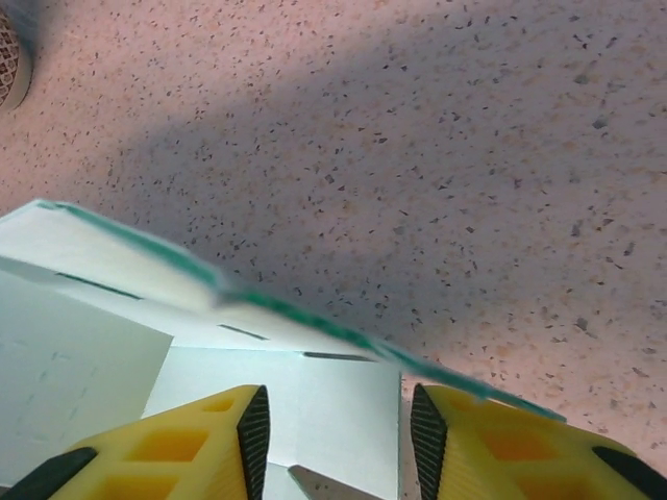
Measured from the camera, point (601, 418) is 13.0 centimeters away.
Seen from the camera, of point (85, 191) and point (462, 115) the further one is point (85, 191).
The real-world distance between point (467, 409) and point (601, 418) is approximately 8.5 centimeters.
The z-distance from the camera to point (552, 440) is 6.4 centimeters.
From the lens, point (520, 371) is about 14.1 centimeters away.
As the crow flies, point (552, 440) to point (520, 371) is 8.3 centimeters.
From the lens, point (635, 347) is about 12.7 centimeters away.
